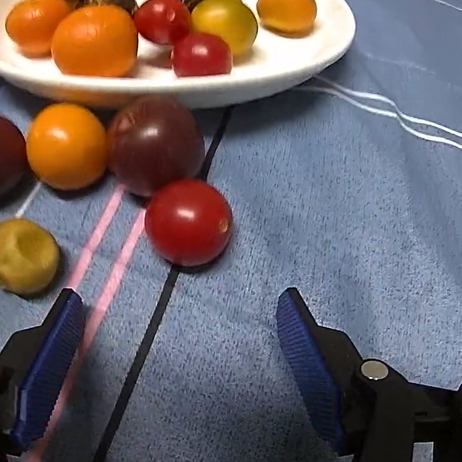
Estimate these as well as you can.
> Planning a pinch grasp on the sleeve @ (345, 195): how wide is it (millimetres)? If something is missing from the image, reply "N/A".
N/A
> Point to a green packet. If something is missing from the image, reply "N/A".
N/A
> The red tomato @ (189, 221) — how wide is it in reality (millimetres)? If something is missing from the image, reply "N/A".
29 mm
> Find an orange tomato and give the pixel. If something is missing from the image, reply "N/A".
(67, 144)
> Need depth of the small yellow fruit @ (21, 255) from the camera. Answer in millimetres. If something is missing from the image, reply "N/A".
118 mm
